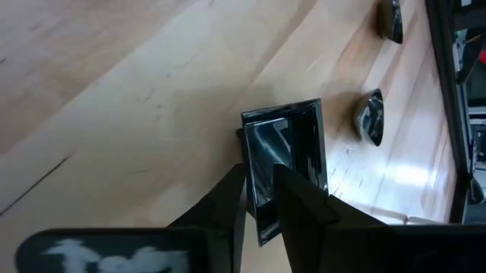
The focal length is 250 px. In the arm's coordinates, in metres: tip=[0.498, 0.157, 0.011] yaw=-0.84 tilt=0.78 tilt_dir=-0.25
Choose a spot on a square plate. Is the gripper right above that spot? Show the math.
Square plate: pixel (292, 148)
Going straight down, the gripper lands at: (257, 177)
Offset right in the image ~ 0.026 m
Offset up in the image ~ 0.013 m
Image right, in the arm's axes = (cos(yaw), sin(yaw)) = (cos(-0.84), sin(-0.84)) = (0.667, -0.745)
Image up, in the arm's axes = (-sin(yaw), cos(yaw)) = (0.745, 0.667)
Move = offset right * image right + offset up * image up = 0.026 * (0.667, -0.745) + 0.013 * (0.745, 0.667) = (0.027, -0.011) m
Goal = tip + move = (0.498, 0.157) + (0.027, -0.011) = (0.525, 0.146) m
Distance to move = sqrt(0.027**2 + (-0.011)**2) = 0.029 m
Lined up (within 0.02 m)? 0.029 >= 0.02, so no
